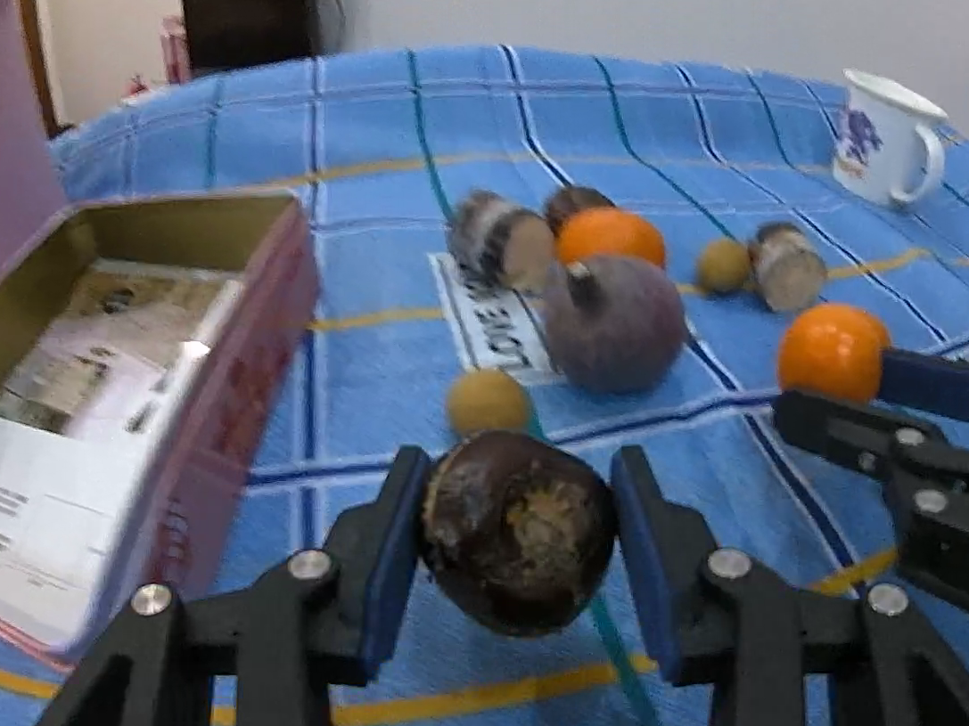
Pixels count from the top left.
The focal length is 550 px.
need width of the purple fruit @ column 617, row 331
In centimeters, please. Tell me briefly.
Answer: 4.9 cm or so.
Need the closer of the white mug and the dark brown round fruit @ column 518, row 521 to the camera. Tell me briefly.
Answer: The dark brown round fruit.
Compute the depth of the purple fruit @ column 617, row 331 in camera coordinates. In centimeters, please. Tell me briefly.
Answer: 17.6 cm.
